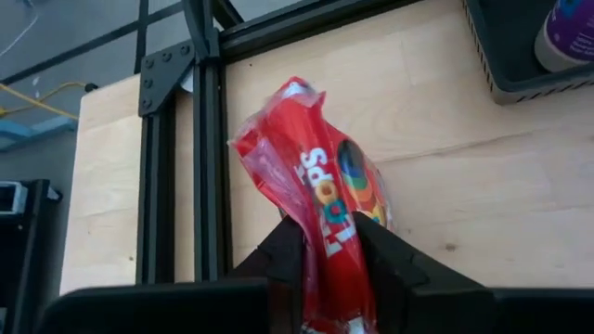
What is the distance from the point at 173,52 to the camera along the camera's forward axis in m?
0.259

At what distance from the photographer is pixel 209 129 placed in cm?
23.5

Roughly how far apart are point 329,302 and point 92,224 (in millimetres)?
280

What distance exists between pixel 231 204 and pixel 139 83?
0.545ft

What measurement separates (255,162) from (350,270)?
0.045 meters

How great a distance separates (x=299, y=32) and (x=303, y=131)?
17.9 centimetres

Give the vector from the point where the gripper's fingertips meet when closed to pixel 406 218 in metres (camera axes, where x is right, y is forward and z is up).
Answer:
(0.057, 0.079, -0.011)

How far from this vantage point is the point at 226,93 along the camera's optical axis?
0.261 meters

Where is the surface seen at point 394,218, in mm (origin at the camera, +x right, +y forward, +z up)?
(61, 191, -31)

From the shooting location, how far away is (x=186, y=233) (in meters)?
0.239

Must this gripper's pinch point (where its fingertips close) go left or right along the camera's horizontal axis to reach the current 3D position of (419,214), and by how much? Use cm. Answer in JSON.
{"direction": "right", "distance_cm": 6.5}

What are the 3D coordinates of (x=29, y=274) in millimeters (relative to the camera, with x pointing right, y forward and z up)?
(-1161, 1277, -447)

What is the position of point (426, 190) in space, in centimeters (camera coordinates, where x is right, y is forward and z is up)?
(7.9, 18.7, -1.3)

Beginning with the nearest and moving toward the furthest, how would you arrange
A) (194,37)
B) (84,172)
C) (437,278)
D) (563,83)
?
(437,278) < (563,83) < (194,37) < (84,172)

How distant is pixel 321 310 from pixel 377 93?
0.167 meters

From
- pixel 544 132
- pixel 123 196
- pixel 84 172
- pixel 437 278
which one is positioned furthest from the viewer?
pixel 84 172

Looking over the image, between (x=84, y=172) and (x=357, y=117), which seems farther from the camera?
(x=84, y=172)

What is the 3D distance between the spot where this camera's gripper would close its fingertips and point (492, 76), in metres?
0.109

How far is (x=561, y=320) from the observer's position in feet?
0.118

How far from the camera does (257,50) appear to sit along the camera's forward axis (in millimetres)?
256

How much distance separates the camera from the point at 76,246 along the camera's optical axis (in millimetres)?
280

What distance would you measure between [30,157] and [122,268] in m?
2.009

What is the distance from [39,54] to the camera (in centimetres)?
198.7

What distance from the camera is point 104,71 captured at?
1691 millimetres

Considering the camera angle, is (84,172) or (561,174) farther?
(84,172)

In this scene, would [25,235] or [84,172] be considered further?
[25,235]

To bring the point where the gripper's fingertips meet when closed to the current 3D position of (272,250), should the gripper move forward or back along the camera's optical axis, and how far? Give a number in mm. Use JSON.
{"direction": "back", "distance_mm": 35}
